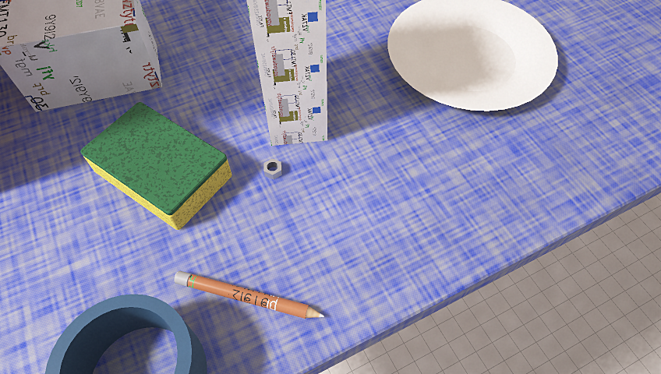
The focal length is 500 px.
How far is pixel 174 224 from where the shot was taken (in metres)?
0.426

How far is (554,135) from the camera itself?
1.606 feet

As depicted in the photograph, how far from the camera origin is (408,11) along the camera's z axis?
0.562 m

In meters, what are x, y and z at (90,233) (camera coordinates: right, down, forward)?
(-0.208, 0.040, 0.434)

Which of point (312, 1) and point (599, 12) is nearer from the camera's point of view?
point (312, 1)

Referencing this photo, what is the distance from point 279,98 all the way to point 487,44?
0.864 ft

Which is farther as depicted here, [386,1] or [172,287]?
[386,1]

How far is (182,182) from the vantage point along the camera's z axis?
0.423 metres

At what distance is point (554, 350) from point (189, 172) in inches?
43.12

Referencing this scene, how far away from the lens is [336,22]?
1.900ft

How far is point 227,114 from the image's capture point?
506 millimetres

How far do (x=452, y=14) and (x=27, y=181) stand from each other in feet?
1.554

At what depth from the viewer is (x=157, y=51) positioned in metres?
0.550

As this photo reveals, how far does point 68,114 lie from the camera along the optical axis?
50.6 cm

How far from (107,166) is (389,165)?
25.1cm

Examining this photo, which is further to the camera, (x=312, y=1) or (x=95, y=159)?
(x=95, y=159)

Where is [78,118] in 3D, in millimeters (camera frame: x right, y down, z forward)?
(-253, -69, 503)
